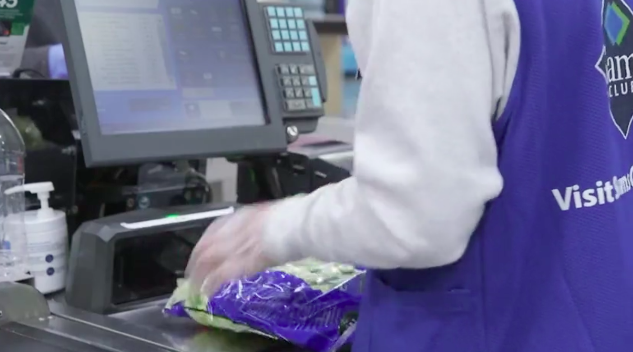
[request] Is the keypad at (288,29)'s width bigger than 4 centimetres? Write 1 for yes and 0 for no.
[reply] 1
[request] How long is the pump dispenser at (45,239) physically?
[reply] Roughly 16 centimetres.
[request] Could you estimate how far the keypad at (288,29) is from the camera?
[reply] Roughly 229 centimetres.
